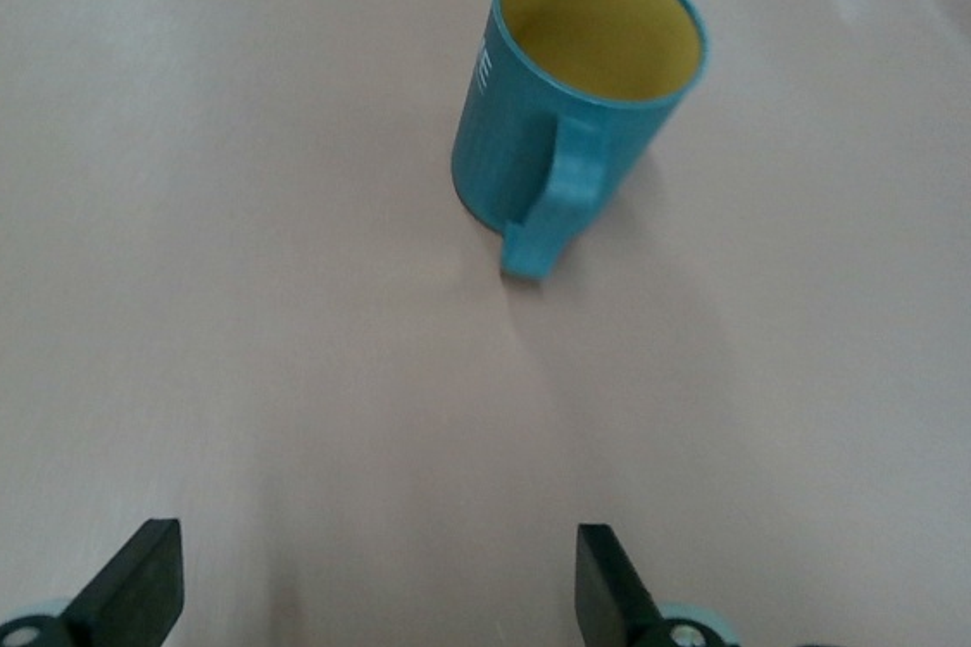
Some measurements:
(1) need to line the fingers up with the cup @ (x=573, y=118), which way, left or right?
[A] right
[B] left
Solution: [A]
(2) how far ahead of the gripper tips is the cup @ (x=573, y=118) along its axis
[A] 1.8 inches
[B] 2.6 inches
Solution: [B]
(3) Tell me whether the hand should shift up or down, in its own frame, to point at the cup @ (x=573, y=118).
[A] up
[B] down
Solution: [A]
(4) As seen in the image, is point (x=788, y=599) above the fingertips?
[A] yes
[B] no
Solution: [B]
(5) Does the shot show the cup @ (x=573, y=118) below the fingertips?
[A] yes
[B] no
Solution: [B]
